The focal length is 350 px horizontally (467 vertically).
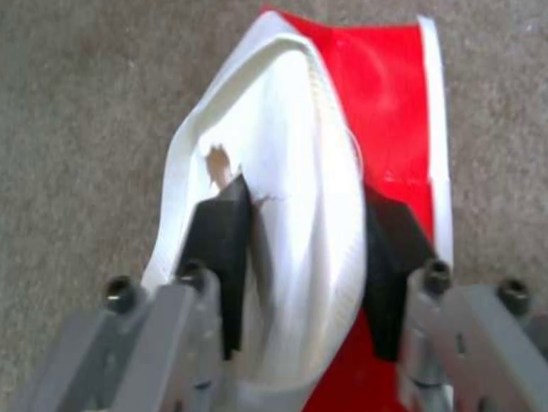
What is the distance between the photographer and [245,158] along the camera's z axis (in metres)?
0.129

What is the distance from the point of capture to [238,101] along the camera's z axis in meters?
0.135

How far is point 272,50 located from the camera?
0.127 meters

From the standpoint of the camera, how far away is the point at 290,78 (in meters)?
0.124

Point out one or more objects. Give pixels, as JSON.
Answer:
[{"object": "crumpled red-and-white snack wrapper", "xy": [324, 177]}]

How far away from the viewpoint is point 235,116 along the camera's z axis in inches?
5.31

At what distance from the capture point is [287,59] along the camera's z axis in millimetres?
127
